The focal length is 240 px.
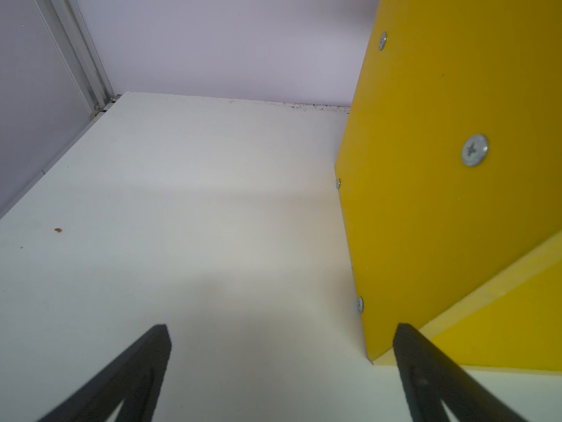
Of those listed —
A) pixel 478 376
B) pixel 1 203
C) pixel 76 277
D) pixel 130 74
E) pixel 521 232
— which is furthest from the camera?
pixel 130 74

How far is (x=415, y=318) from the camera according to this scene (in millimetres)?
116

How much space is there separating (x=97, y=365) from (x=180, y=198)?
13.9cm

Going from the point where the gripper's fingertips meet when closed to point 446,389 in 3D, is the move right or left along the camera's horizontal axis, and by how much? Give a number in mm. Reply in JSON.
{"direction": "right", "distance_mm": 47}

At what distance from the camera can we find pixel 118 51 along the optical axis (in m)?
0.361

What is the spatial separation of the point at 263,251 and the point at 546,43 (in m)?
0.189

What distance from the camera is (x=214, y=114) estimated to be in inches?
13.88

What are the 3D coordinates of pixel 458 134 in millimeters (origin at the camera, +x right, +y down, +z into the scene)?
(72, -29, 95)

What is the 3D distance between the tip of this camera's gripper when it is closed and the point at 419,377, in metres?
0.050

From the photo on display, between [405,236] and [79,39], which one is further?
[79,39]

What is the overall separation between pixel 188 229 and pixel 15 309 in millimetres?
125

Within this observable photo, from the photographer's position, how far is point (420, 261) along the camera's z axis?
0.375ft

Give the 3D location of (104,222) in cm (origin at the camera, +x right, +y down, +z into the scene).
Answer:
(-16.5, 1.0, 21.8)

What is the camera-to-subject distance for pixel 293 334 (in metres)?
0.171

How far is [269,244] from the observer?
0.712 ft

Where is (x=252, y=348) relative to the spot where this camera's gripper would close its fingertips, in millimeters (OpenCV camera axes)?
(-19, 41, 67)

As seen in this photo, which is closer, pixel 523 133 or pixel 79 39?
pixel 523 133

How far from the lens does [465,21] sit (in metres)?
0.093

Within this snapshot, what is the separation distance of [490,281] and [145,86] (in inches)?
19.40

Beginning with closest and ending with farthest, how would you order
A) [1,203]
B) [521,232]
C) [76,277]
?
1. [521,232]
2. [76,277]
3. [1,203]

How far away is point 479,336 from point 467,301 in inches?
4.94

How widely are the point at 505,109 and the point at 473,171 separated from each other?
0.067ft

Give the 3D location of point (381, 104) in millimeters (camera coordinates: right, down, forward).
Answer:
(71, -71, 166)

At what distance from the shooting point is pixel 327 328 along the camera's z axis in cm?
17.6

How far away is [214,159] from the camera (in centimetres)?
28.7

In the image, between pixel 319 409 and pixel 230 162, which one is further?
pixel 230 162

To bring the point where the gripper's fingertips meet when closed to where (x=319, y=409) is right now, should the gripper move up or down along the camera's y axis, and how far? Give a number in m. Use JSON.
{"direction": "down", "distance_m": 0.065}
